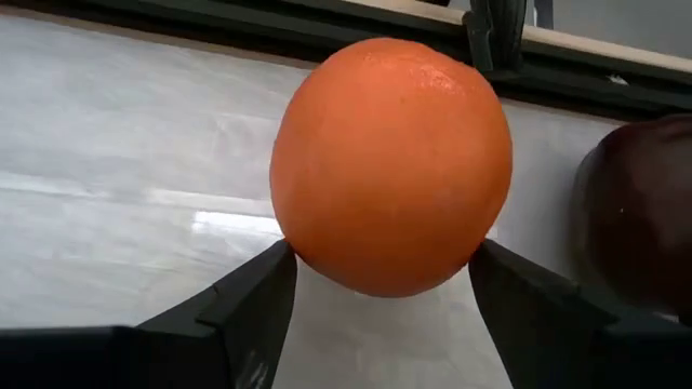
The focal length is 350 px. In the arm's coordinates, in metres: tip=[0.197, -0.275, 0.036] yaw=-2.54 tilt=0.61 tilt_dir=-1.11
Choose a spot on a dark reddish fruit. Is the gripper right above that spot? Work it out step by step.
Dark reddish fruit: at (638, 216)
Spot straight below the gripper: (384, 256)
Offset right in the picture ≈ 0.091 m
Offset up in the picture ≈ 0.014 m
Picture right, in the arm's axes = (cos(yaw), sin(yaw)) = (cos(-2.54), sin(-2.54)) = (-0.824, -0.566)
Picture up, in the arm's axes = (-sin(yaw), cos(yaw)) = (0.566, -0.824)
Move = offset right · picture right + offset up · picture up = 0.091 · (-0.824, -0.566) + 0.014 · (0.566, -0.824) = (-0.067, -0.063) m
Goal = tip + move = (0.197, -0.275) + (-0.067, -0.063) = (0.130, -0.338) m
Distance to move = √((-0.067)² + (-0.063)²) = 0.092 m
Lined up (within 0.02 m)? 0.092 ≥ 0.02, so no
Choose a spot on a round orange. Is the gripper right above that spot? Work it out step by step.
Round orange: at (391, 163)
Spot straight below the gripper: (384, 256)
Offset right in the picture ≈ -0.005 m
Offset up in the picture ≈ 0.018 m
Picture right, in the arm's axes = (cos(yaw), sin(yaw)) = (cos(-2.54), sin(-2.54)) = (-0.824, -0.566)
Picture up, in the arm's axes = (-sin(yaw), cos(yaw)) = (0.566, -0.824)
Move = offset right · picture right + offset up · picture up = -0.005 · (-0.824, -0.566) + 0.018 · (0.566, -0.824) = (0.014, -0.012) m
Goal = tip + move = (0.197, -0.275) + (0.014, -0.012) = (0.211, -0.287) m
Distance to move = √(0.014² + (-0.012)²) = 0.018 m
Lined up (within 0.02 m)? 0.018 < 0.02, so yes
